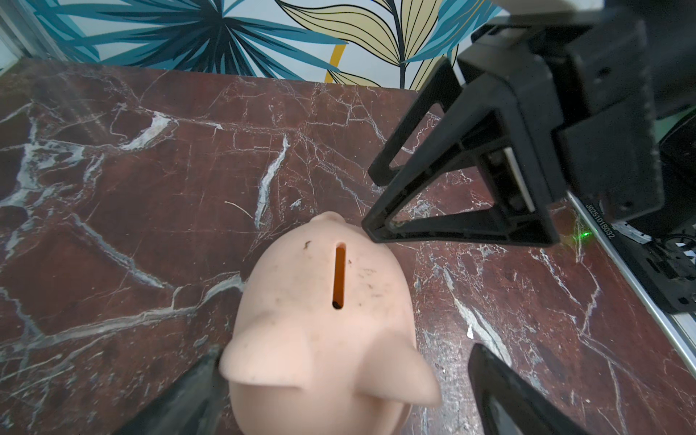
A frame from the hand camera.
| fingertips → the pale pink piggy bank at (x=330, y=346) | 0.7 cm. |
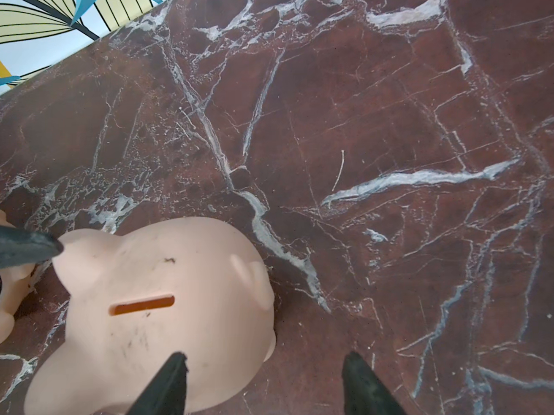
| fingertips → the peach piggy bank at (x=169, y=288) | 5.4 cm. |
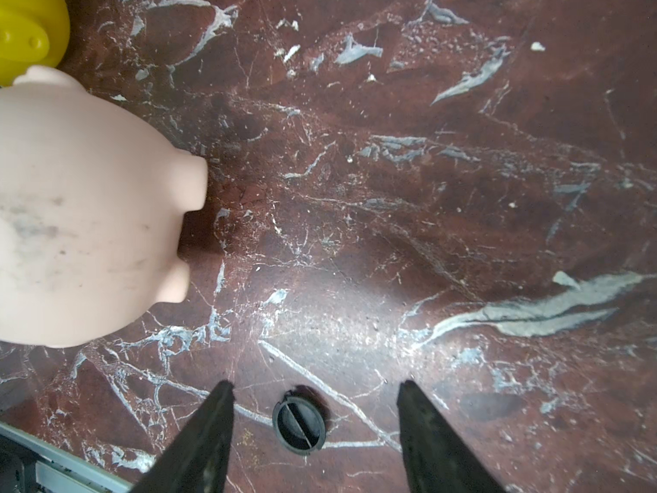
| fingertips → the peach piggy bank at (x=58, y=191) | 11.7 cm. |
